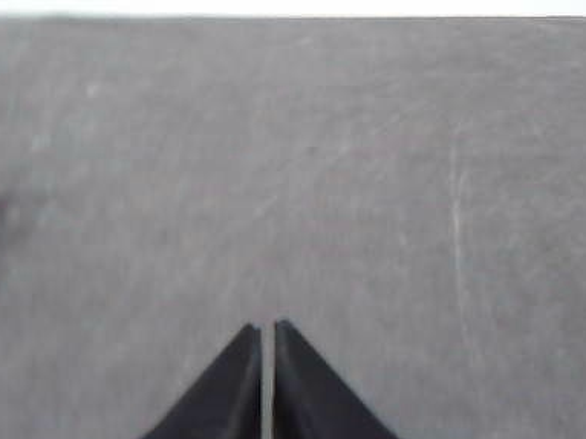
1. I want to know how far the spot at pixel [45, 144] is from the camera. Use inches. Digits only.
18
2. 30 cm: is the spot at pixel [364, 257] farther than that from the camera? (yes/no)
Yes
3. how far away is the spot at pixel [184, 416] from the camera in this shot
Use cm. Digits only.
9
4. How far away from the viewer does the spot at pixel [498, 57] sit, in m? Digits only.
0.61
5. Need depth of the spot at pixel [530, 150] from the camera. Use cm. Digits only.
47
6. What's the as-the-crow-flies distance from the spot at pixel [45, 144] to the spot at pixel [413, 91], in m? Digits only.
0.28
